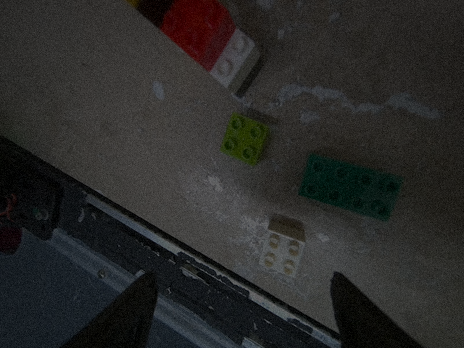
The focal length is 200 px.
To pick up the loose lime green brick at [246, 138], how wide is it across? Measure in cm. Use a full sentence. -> The breadth of the loose lime green brick at [246, 138] is about 3.2 cm.
